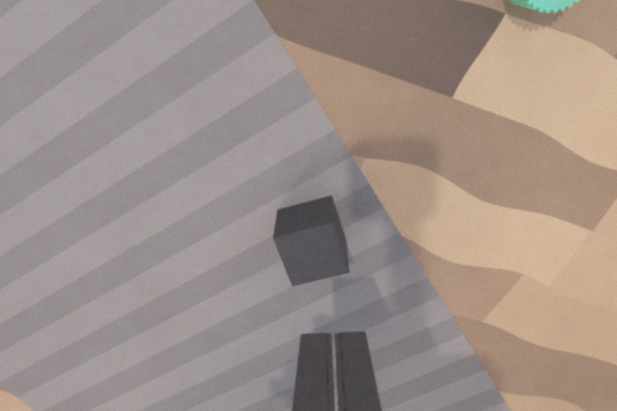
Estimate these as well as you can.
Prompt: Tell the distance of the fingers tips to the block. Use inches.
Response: 2.4 inches.

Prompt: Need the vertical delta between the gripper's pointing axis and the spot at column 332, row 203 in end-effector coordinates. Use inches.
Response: Up by 0.6 inches.

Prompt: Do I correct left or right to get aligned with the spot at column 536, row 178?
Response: Right.

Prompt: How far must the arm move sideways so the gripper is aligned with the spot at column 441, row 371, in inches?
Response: Right by 2.5 inches.

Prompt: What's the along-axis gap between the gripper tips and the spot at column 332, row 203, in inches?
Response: 3.0 inches.

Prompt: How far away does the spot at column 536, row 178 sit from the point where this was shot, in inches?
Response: 8.4 inches.

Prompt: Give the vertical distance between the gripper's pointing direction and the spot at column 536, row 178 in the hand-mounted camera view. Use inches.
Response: Up by 1.0 inches.

